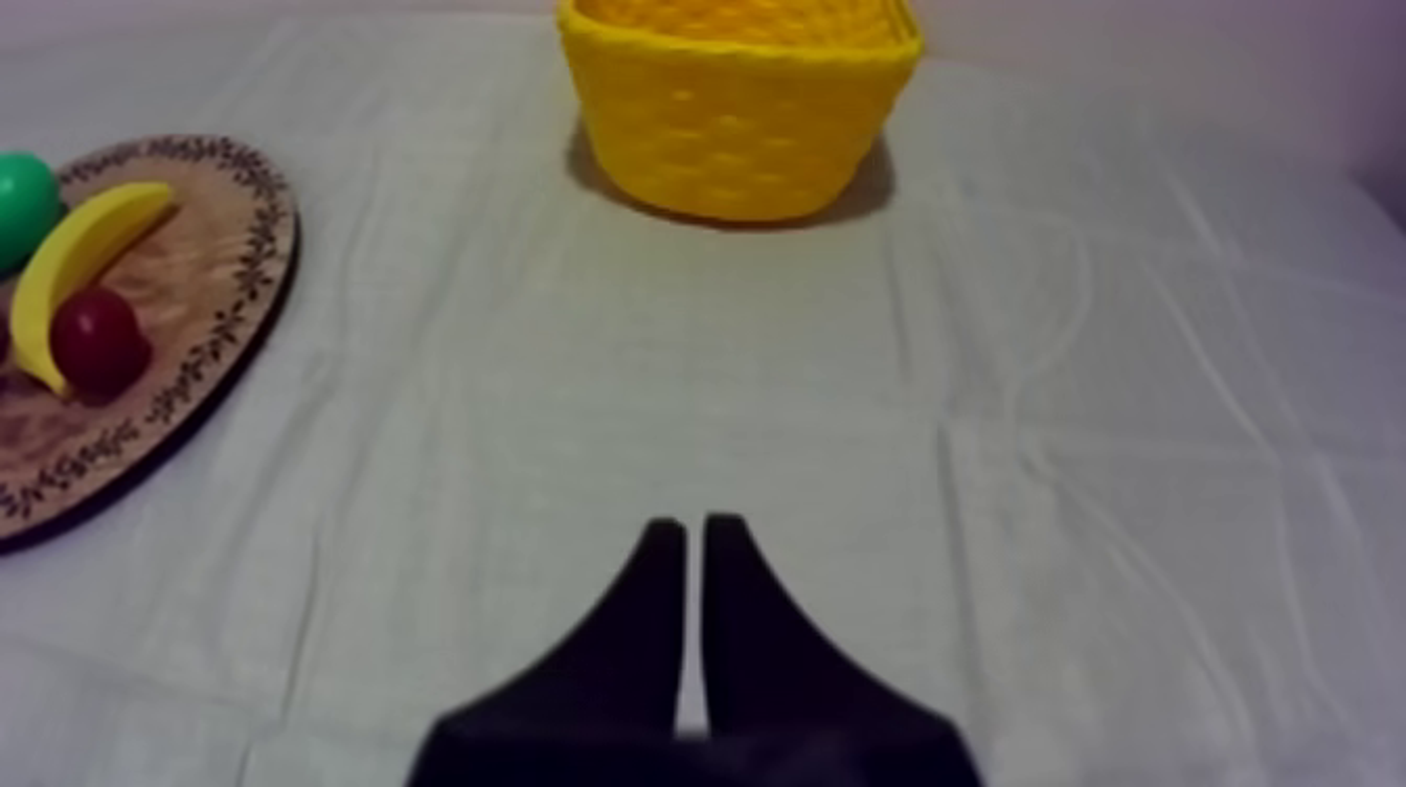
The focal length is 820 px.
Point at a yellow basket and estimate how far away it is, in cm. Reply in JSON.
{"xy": [739, 88], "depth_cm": 34.6}
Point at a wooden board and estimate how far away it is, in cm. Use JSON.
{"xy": [201, 277], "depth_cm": 35.2}
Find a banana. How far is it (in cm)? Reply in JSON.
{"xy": [95, 233], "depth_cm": 33.6}
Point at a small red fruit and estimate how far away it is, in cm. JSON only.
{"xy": [99, 348], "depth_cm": 28.3}
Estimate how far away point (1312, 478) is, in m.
0.352
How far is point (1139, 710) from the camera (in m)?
0.264
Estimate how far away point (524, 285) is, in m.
0.375
